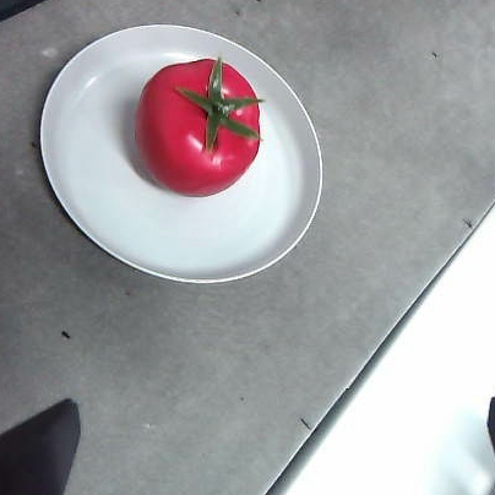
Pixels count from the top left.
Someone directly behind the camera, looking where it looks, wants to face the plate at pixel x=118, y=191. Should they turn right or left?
left
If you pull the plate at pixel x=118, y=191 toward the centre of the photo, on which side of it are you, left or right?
right
